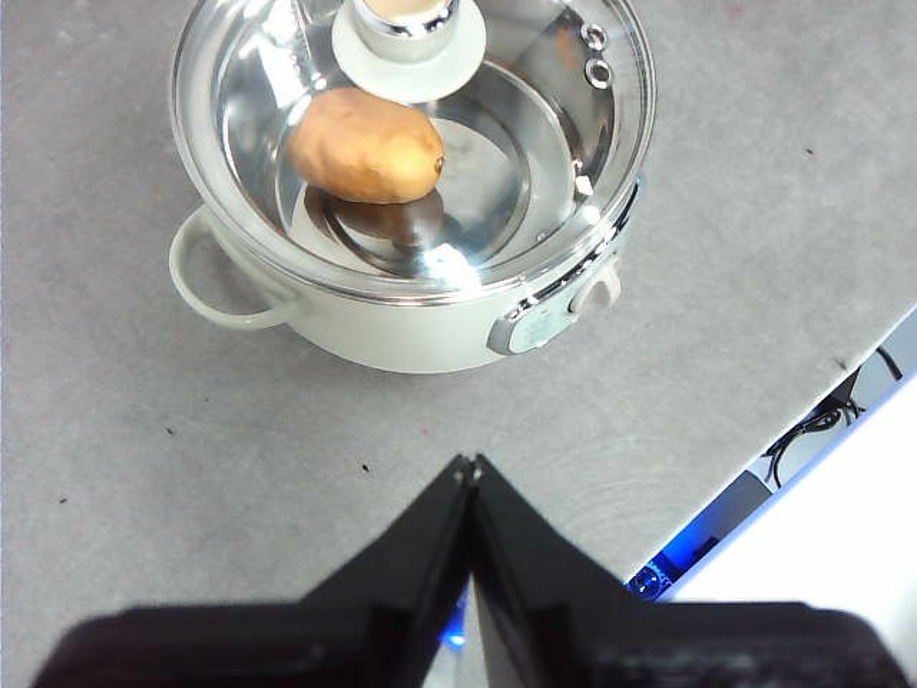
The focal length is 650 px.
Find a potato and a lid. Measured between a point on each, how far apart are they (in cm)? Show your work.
Potato: pixel (361, 146), depth ≈ 33.4 cm
Lid: pixel (542, 115), depth ≈ 41.8 cm
Offset in the image plane ≈ 11.2 cm
Depth offset = 41.8 - 33.4 = 8.4 cm
Total distance = sqrt(offset in the image plane^2 + depth offset^2) = sqrt(11.2^2 + 8.4^2) = 14.0 cm
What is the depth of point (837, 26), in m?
0.521
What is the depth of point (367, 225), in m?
0.399
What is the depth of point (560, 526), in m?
0.407
